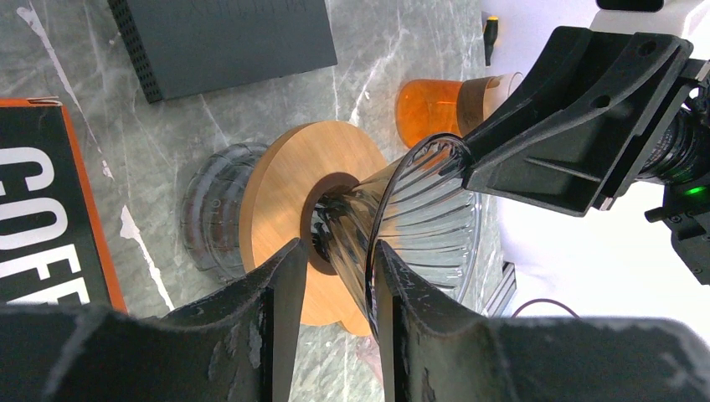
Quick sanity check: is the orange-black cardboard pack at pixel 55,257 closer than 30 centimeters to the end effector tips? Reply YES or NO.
YES

